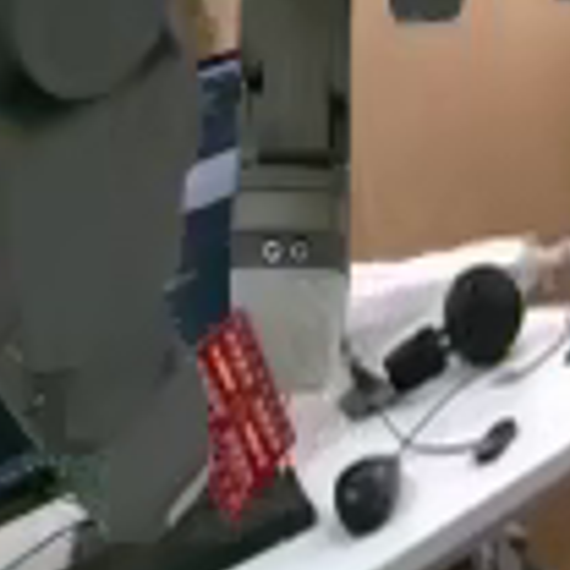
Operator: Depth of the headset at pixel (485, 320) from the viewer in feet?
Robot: 3.2 feet from the camera.
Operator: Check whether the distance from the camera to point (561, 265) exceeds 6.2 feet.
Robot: Yes.
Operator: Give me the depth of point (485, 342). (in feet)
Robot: Somewhere near 3.2 feet.
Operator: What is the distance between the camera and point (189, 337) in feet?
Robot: Depth: 3.1 feet.
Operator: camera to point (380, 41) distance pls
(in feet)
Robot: It's 9.0 feet away.
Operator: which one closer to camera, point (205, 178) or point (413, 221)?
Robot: Point (205, 178), it seems.
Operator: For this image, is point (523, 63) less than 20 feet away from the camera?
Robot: Yes.
